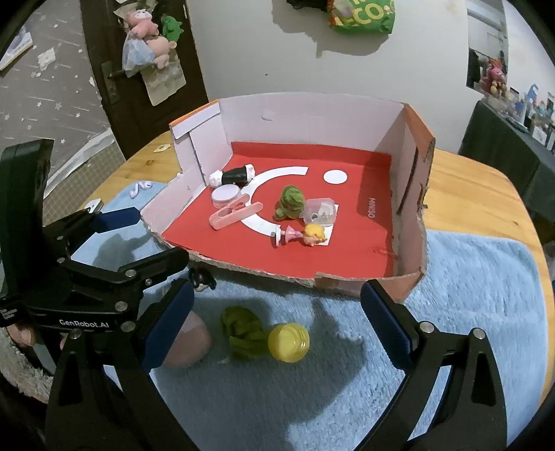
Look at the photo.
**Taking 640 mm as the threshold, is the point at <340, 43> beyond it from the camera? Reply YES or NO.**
YES

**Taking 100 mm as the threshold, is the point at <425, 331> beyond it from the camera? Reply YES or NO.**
NO

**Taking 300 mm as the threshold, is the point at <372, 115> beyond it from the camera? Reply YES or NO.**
NO

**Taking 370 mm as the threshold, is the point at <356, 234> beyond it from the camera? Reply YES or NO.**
NO

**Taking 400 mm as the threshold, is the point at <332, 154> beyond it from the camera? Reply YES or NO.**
NO

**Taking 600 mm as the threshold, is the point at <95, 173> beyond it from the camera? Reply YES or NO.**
YES

